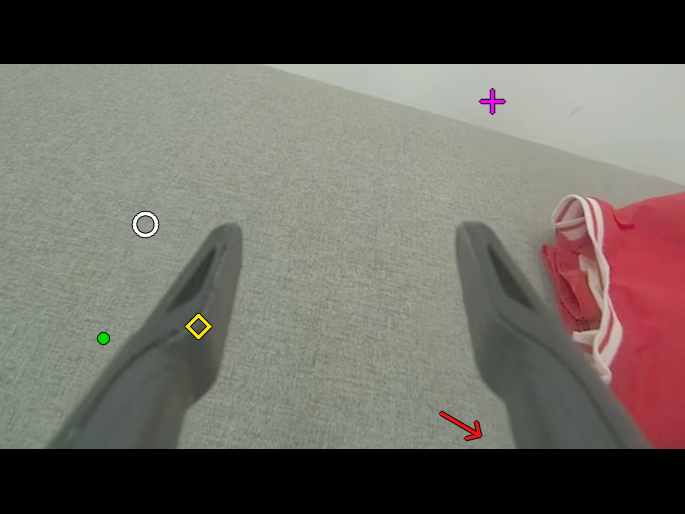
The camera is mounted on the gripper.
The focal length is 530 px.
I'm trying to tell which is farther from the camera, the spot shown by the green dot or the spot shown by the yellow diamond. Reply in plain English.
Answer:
Of the spot shown by the green dot and the spot shown by the yellow diamond, the one farther from the camera is the spot shown by the green dot.
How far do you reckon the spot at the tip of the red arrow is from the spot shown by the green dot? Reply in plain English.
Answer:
A straight line from the spot at the tip of the red arrow to the spot shown by the green dot would be 161 millimetres long.
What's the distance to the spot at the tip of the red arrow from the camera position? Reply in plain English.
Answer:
The scene depth at the spot at the tip of the red arrow is 224 millimetres.
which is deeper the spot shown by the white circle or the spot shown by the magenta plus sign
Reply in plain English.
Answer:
Between the spot shown by the white circle and the spot shown by the magenta plus sign, the object deeper in the scene is the spot shown by the magenta plus sign.
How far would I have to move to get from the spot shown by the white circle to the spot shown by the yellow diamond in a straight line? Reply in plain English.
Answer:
The real-world distance between the spot shown by the white circle and the spot shown by the yellow diamond is approximately 198 millimetres.
